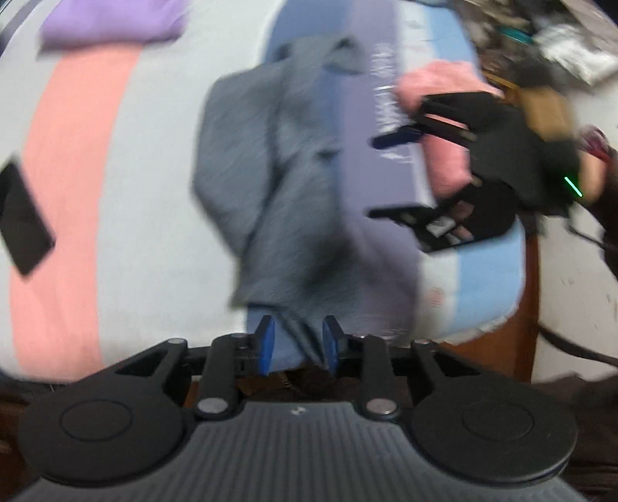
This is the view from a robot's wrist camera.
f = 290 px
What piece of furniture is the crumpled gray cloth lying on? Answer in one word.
Bed
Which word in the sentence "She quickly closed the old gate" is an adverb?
Quickly
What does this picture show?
Two black grippers are working over a striped bed with a crumpled gray cloth on it.
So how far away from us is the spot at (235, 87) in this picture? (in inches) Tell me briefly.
Approximately 14.7in.
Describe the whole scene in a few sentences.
A bed with a striped cover in white, pink, purple and blue has a crumpled gray piece of clothing or cloth lying on it, with a folded purple cloth, a pink cloth and a dark flat object around it. A black gripper with two blue-tipped fingers is at the bottom of the view, and another black gripper reaches in from the right, near a person's arm. The floor at the far right is pale and has some clutter near the top.
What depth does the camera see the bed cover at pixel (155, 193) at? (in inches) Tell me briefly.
14.2in.
